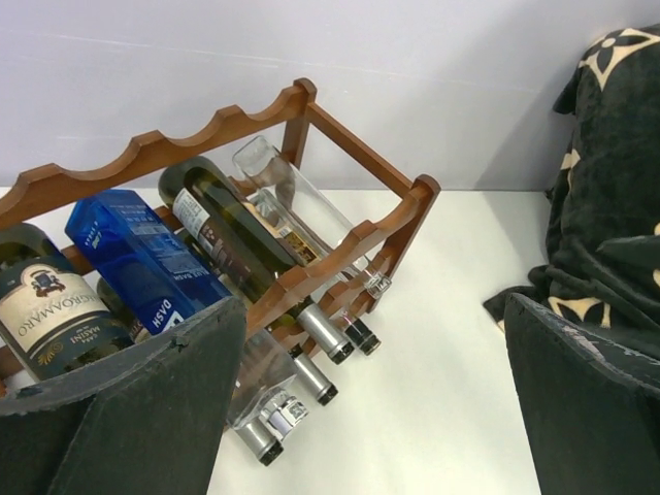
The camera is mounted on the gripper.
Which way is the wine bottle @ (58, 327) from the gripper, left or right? Left.
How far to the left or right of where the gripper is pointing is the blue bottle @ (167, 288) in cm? 18.6 cm to the left.
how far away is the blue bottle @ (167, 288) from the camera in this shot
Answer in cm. Approximately 39.3 cm.
